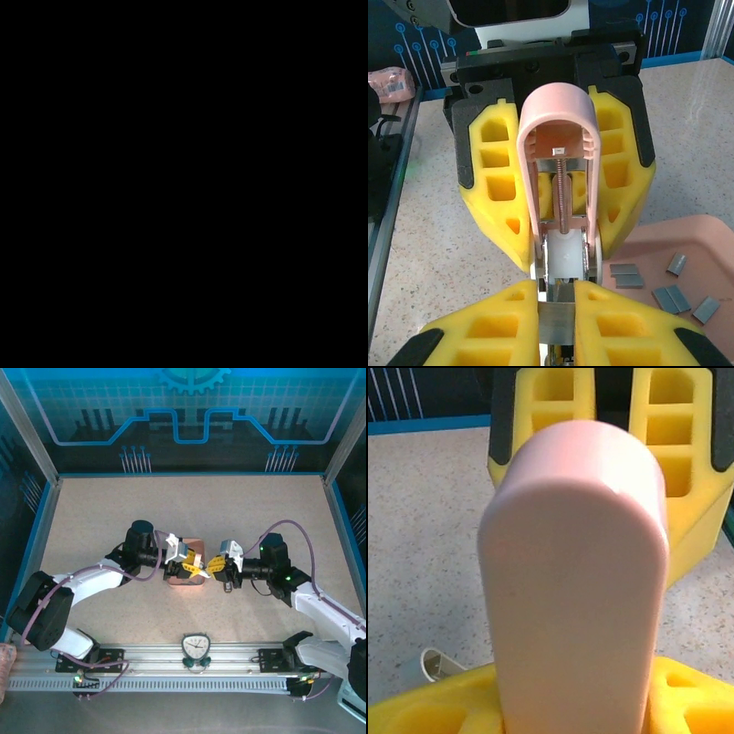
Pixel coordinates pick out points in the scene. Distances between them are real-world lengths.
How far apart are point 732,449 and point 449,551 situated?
1.142ft

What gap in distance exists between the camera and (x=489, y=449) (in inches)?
4.18

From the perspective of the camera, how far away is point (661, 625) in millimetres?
334

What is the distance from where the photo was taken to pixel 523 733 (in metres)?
0.063

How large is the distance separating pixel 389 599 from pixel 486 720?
0.330 metres

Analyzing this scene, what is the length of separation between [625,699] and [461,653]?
0.938ft

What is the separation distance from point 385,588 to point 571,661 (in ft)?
1.187

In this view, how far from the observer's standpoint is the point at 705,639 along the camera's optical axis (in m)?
0.322

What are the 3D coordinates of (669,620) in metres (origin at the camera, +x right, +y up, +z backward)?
(0.093, -0.054, -0.337)

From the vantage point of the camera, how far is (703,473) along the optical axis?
0.097m

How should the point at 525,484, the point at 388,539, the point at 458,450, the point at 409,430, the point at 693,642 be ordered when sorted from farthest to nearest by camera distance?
1. the point at 409,430
2. the point at 458,450
3. the point at 388,539
4. the point at 693,642
5. the point at 525,484

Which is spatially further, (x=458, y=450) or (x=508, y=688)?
(x=458, y=450)

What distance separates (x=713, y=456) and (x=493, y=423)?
2.13 inches

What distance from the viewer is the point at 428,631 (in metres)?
0.344

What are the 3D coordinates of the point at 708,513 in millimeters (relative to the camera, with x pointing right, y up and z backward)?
(36, 9, -97)

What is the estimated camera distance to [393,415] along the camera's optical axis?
66.5 cm

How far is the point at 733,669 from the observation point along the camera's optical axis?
0.988ft

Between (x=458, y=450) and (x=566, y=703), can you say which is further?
(x=458, y=450)

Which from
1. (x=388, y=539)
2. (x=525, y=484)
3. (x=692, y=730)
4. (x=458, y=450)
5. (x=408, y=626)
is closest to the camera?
(x=525, y=484)

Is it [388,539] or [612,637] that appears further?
[388,539]

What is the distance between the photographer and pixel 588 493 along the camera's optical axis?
4.1 centimetres

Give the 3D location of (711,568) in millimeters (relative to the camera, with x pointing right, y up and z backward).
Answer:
(141, -16, -375)
